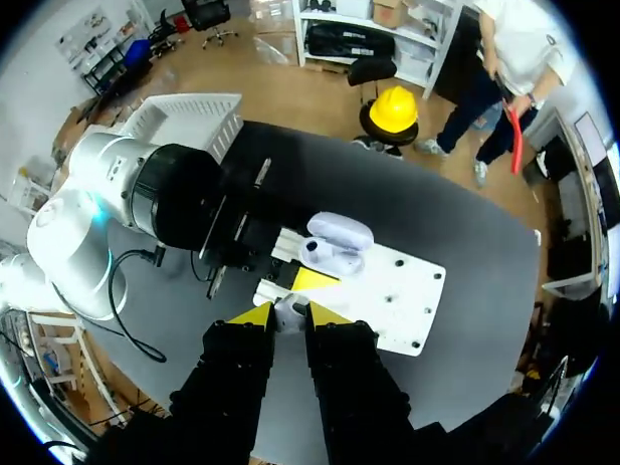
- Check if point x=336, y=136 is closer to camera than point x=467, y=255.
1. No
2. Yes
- 1.
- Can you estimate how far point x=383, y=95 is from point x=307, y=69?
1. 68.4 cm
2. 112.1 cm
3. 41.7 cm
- 2.
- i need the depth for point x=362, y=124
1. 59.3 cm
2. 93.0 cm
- 2.
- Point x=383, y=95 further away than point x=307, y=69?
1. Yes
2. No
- 2.
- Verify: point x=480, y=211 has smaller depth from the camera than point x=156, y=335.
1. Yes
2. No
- 2.
